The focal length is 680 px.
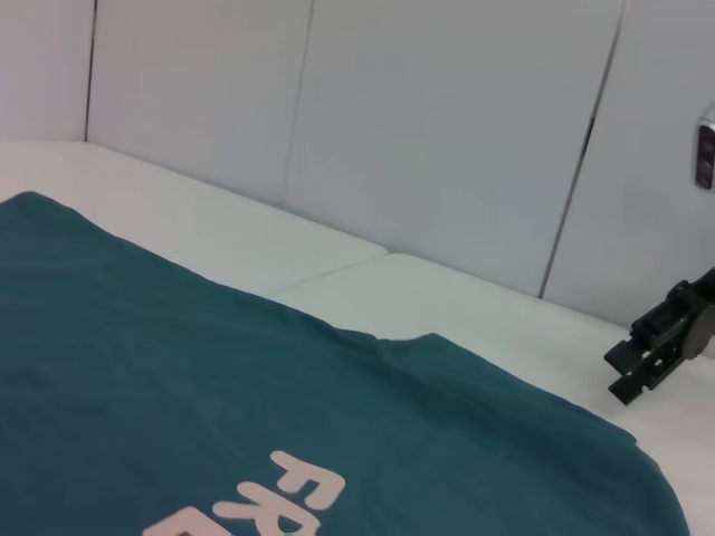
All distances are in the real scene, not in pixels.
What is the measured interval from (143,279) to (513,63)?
1.577ft

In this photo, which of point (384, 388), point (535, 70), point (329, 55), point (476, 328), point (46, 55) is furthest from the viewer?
point (46, 55)

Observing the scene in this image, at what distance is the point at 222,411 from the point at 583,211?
516 mm

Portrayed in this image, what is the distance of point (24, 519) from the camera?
308 mm

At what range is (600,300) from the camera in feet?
2.58

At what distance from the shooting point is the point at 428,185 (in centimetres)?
86.5

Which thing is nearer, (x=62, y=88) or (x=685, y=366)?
(x=685, y=366)

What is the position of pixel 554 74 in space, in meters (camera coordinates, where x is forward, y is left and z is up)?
(0.767, -0.228, 0.222)

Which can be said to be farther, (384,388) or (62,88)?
(62,88)

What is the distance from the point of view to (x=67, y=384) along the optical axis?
1.382 ft

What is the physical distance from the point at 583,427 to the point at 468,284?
1.130ft

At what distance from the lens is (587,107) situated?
756mm

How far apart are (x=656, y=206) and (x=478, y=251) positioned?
206 millimetres

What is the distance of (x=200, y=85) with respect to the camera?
39.91 inches

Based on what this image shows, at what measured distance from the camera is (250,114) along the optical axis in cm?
98.0

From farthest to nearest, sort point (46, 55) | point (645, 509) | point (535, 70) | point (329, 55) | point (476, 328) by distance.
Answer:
point (46, 55) → point (329, 55) → point (535, 70) → point (476, 328) → point (645, 509)

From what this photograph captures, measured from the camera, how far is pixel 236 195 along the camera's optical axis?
1.00 metres

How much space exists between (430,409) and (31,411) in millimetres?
253

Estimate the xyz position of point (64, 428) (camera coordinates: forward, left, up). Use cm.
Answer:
(37.8, 15.7, -8.6)

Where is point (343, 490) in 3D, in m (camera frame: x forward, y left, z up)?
(0.374, 0.004, -0.120)

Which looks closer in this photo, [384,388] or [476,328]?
[384,388]

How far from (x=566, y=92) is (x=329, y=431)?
20.39 inches

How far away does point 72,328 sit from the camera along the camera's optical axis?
0.49m
